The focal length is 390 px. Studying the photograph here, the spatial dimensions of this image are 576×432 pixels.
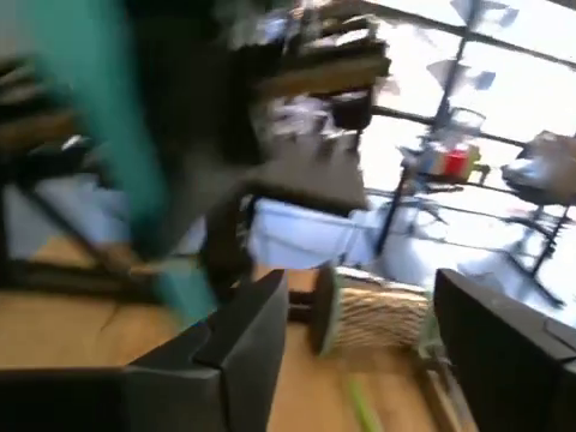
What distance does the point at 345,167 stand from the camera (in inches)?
50.42

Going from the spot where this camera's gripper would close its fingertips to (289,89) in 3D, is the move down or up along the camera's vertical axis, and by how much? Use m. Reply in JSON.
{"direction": "up", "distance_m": 0.072}

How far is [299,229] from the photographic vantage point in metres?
3.110

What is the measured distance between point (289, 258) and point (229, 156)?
8.372 ft

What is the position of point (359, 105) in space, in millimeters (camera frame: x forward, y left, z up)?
(192, -36, 56)

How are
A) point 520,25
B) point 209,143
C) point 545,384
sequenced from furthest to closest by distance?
1. point 520,25
2. point 209,143
3. point 545,384

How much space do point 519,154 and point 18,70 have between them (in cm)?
360.1

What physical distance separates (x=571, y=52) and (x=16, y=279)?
4.518 meters

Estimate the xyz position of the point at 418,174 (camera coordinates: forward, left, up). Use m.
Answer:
(2.413, -0.836, 0.265)

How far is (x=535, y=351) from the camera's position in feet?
0.194

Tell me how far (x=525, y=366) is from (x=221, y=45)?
0.150 meters

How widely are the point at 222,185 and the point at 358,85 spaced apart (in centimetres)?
7.2

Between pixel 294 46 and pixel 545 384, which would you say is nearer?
pixel 545 384

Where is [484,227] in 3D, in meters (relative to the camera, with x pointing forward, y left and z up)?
(3.851, -2.048, -0.119)

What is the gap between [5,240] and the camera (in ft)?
2.191

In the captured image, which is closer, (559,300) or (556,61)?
(559,300)

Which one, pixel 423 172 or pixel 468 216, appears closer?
pixel 423 172

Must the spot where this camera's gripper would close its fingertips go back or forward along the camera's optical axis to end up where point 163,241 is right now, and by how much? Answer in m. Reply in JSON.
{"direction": "forward", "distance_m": 0.021}

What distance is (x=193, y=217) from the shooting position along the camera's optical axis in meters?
0.141

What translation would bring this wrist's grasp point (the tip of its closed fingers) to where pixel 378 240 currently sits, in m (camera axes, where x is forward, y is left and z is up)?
(2.918, -0.701, -0.176)

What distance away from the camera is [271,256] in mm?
2687

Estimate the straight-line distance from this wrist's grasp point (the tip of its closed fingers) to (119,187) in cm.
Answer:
8.8

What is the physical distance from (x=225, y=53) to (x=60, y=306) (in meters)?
0.679

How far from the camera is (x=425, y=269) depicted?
2907 millimetres

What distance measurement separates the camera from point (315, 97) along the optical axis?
174 millimetres

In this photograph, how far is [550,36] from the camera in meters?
3.389

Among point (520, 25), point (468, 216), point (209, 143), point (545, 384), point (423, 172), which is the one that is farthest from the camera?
point (468, 216)
